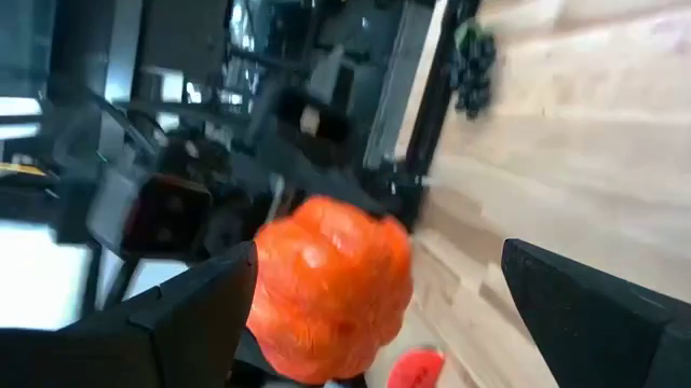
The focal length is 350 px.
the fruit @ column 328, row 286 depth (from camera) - 13.7 cm
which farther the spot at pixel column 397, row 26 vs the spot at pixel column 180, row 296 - the spot at pixel column 397, row 26
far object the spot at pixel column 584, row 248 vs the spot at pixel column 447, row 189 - the spot at pixel column 447, row 189
